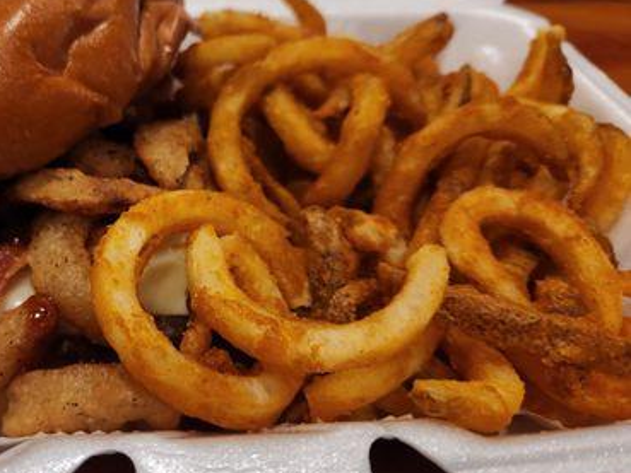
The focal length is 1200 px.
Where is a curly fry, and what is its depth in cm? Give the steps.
Location: (450, 139)
Edge pixels: (375, 198), (542, 115)
Apparent size = √((542 − 375)² + (198 − 115)²) = 186 px
Physical size ≈ 4.8 cm
Distance from the camera = focal length × physical size / apparent size = 1200 × 4.8 / 186 = 31.0 cm
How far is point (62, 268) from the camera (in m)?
0.294
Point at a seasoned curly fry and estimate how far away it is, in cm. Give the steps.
Location: (301, 332)
Edge pixels: (192, 304), (428, 321)
Apparent size = √((428 − 192)² + (321 − 304)²) = 237 px
Physical size ≈ 5.1 cm
Distance from the camera = focal length × physical size / apparent size = 1200 × 5.1 / 237 = 25.8 cm
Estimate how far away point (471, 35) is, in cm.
39.9
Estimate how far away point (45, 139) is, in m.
0.296
